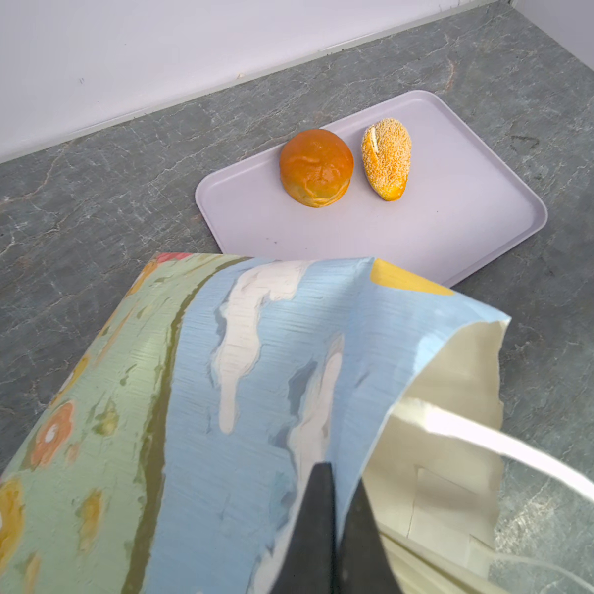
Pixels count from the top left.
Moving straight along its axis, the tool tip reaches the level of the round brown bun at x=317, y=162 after 35 centimeters.
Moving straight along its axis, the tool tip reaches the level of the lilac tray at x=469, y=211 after 36 centimeters.
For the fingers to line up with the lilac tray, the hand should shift 19 centimeters right.
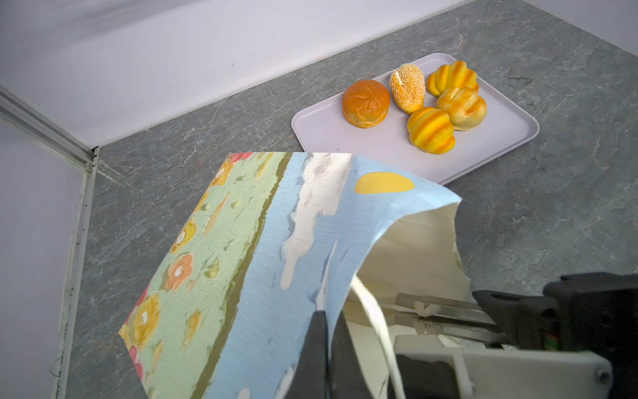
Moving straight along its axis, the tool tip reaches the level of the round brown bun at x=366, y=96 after 38 centimeters.
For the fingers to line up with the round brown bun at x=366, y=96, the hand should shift 9 centimeters right.
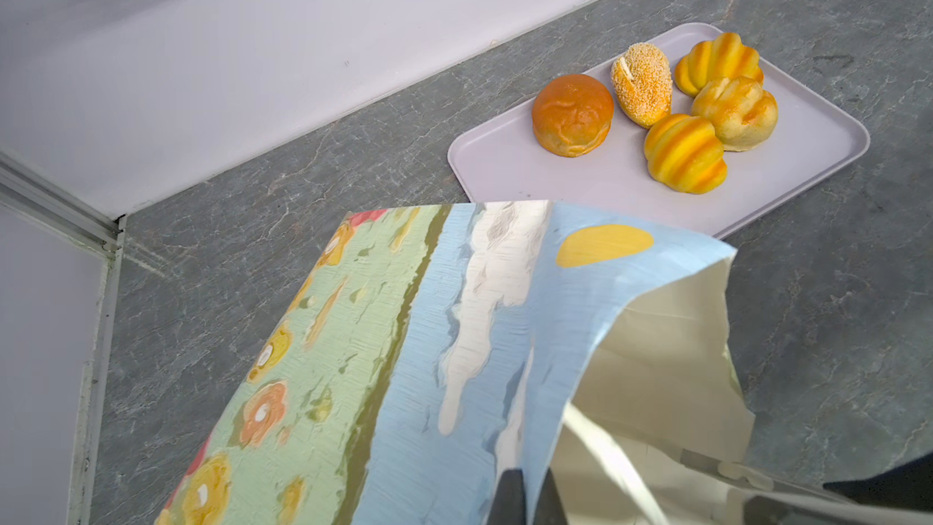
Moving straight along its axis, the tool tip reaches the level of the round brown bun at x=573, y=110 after 37 centimeters.
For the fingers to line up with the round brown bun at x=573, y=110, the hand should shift 6 centimeters right.
